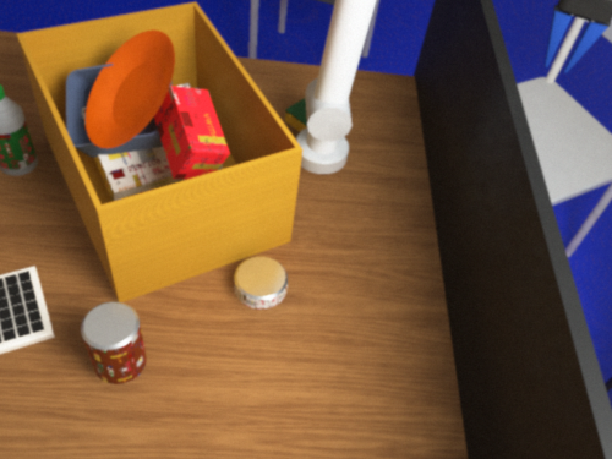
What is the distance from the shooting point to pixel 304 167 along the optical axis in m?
1.216

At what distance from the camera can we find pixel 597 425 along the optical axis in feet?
1.856

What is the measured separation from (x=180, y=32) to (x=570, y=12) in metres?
0.669

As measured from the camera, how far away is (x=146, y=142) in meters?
1.043

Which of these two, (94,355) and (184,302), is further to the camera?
(184,302)

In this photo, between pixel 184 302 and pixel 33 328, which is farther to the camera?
pixel 184 302

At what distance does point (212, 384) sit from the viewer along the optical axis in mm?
926

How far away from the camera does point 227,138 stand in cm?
121.3

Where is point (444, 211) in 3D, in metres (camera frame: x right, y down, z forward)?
(0.245, -0.033, 1.113)

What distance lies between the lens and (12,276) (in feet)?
3.247

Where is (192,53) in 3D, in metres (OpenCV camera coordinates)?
(-0.212, -0.330, 1.214)

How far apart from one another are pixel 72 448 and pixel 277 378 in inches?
11.43

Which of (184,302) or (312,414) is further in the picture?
(184,302)

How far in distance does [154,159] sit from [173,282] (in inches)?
8.73

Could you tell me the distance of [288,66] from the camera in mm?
1418

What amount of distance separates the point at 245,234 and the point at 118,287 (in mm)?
210

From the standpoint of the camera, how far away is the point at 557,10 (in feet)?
3.382

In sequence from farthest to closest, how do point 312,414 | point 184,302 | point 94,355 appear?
1. point 184,302
2. point 312,414
3. point 94,355

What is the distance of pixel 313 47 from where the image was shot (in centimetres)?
277.1

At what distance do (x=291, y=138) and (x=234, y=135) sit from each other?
246 mm

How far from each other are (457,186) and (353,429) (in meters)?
0.430

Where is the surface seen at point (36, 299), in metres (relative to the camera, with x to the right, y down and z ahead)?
(-0.405, 0.105, 0.971)

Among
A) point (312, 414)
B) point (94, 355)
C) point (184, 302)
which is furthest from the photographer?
point (184, 302)
